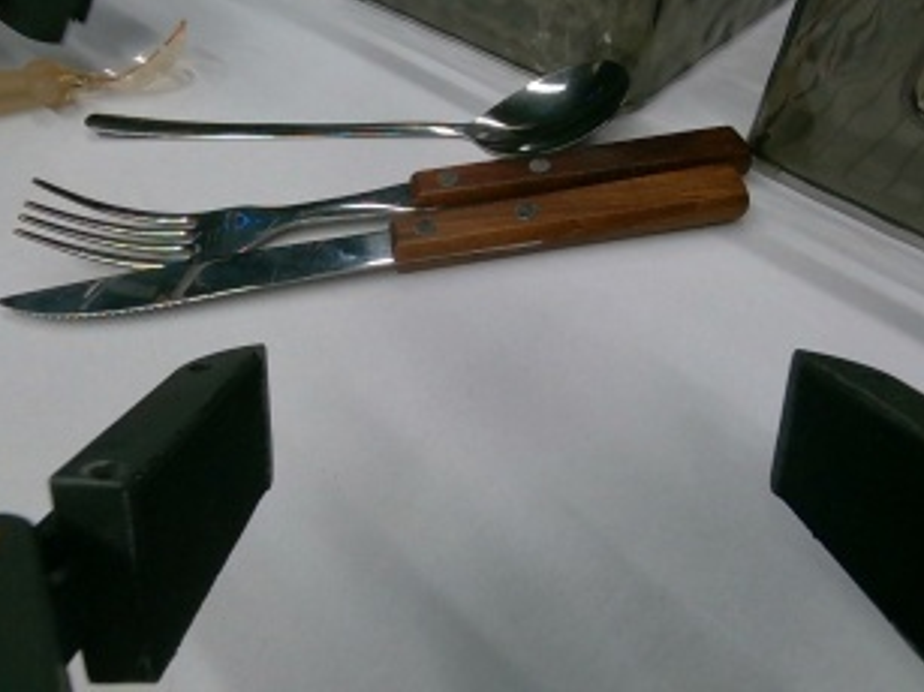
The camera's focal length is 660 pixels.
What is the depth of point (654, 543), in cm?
12.8
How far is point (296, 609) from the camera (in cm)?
12.4
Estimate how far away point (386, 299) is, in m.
0.171
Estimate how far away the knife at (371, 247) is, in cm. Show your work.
Actual size ≈ 20.1 cm
Edges: (4, 305), (745, 189)
Apparent size = √((745 - 4)² + (305 - 189)²) = 750 px
Depth = focal length × actual size / apparent size = 660 × 20.1 / 750 = 17.7 cm
